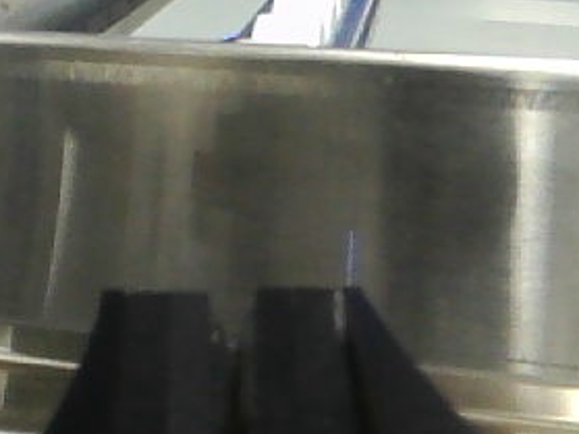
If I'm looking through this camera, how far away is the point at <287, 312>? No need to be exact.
11 cm
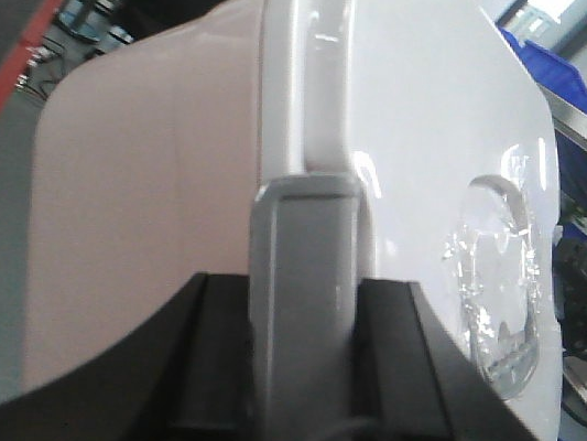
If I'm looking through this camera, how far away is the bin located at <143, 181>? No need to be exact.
16 cm
